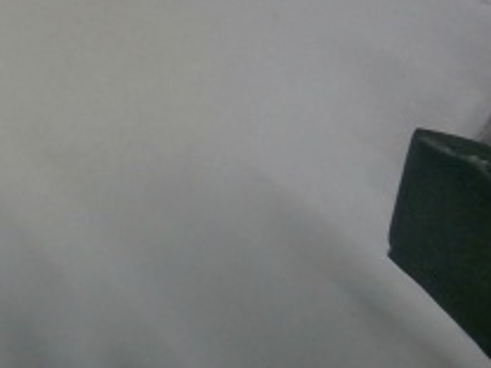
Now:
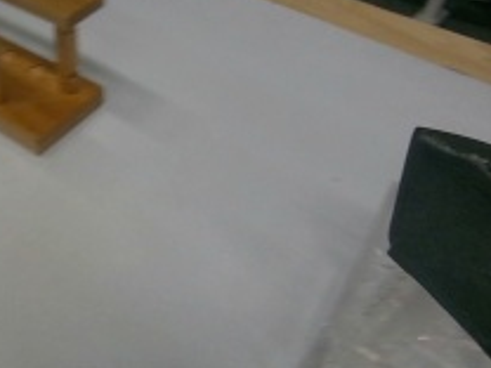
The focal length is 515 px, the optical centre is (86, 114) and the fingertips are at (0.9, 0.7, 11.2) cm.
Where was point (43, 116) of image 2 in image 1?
out of view
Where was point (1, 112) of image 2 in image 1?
out of view
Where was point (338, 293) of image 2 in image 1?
[485, 118]
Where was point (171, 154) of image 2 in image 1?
out of view
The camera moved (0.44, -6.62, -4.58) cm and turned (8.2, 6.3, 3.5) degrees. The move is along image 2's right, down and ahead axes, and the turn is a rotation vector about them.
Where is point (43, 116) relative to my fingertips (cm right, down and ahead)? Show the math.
In image 1: out of view, so can't triangulate
Depth ≈ 32.9 cm
Right of the camera = (x - centre x) · depth / focal length = (43 - 86) · 32.9 / 515 = -2.7 cm
Down from the camera = (y - centre y) · depth / focal length = (116 - 114) · 32.9 / 515 = 0.1 cm
From the fingertips = (right, down, depth) - fingertips = (-2.7, 0.1, 32.9) - (0.9, 0.7, 11.2) = (-3.6, -0.6, 21.7) cm
Is that point where the fingertips would close? no
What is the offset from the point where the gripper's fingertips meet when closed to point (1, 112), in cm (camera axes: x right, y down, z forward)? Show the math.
In image 1: out of view, so can't triangulate
Depth ≈ 33.4 cm
Right of the camera = (x - centre x) · depth / focal length = (1 - 86) · 33.4 / 515 = -5.5 cm
Down from the camera = (y - centre y) · depth / focal length = (112 - 114) · 33.4 / 515 = -0.1 cm
From the fingertips = (right, down, depth) - fingertips = (-5.5, -0.1, 33.4) - (0.9, 0.7, 11.2) = (-6.4, -0.8, 22.2) cm
Is that point where the fingertips would close? no
